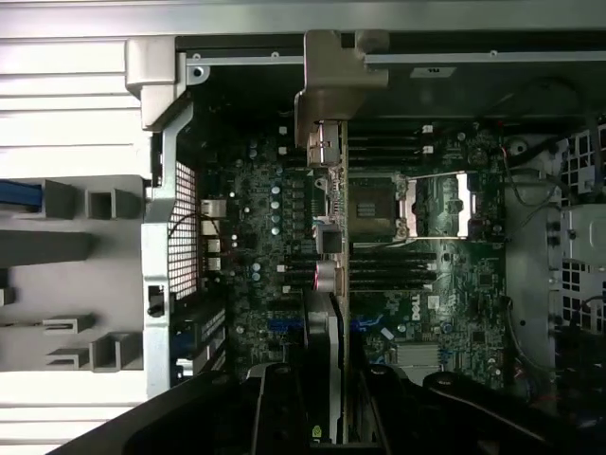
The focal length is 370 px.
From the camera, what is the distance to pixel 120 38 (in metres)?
0.406

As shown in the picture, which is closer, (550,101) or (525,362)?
(550,101)

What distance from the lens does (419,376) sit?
373mm

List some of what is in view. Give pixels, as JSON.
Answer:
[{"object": "gpu", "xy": [335, 238]}]

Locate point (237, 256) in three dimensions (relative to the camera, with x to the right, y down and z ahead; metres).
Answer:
(-0.066, 0.025, 0.381)

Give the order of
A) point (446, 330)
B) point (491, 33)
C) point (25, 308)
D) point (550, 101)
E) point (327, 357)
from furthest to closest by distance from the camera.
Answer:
1. point (25, 308)
2. point (446, 330)
3. point (550, 101)
4. point (491, 33)
5. point (327, 357)

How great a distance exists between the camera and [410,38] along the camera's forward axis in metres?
0.233

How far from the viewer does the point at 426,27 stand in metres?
0.393

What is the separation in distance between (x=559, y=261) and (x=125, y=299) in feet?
1.517

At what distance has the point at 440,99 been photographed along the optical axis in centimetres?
32.6

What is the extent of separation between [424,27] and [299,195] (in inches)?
8.89

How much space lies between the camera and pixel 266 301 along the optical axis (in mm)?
382

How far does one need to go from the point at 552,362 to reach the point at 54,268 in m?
0.541

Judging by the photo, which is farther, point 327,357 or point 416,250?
point 416,250

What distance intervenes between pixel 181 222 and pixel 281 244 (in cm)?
11.1

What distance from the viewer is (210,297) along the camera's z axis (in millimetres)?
354

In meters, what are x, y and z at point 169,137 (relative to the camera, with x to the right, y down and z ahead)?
(-0.089, -0.063, 0.250)

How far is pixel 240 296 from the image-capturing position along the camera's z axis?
0.383m
